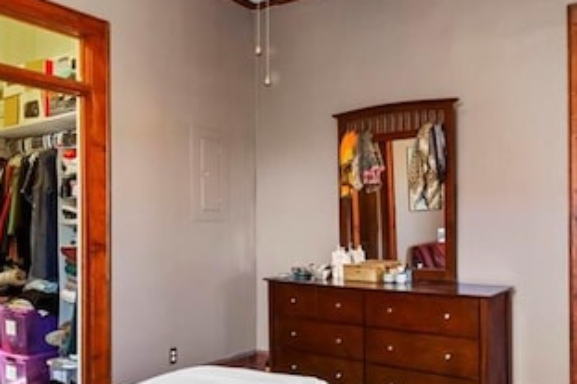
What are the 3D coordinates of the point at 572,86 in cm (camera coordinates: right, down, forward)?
(160, -59, 341)

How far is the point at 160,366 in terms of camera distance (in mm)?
3822

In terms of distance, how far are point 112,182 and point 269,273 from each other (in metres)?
1.49

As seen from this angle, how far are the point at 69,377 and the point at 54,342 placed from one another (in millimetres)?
297

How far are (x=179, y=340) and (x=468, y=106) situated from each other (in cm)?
242

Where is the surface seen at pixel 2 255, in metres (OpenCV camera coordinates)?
(-2.14, 0.48, 4.54)

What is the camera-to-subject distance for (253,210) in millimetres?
4701

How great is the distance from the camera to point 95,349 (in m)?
3.46

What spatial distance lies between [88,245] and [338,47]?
2217mm

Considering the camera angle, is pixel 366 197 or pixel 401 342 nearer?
pixel 401 342

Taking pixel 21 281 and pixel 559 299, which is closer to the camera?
pixel 559 299

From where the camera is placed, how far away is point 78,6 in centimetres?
353

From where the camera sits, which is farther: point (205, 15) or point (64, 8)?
point (205, 15)

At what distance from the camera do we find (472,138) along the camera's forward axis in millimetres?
3768

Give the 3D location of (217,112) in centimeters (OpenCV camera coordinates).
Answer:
(-51, -57, 445)

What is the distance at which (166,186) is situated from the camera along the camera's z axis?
4001 mm

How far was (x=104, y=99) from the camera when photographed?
363 centimetres

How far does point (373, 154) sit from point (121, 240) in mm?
1745

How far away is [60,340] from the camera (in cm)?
412

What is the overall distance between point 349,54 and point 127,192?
1.83 m

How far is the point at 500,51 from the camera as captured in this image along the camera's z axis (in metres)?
3.69
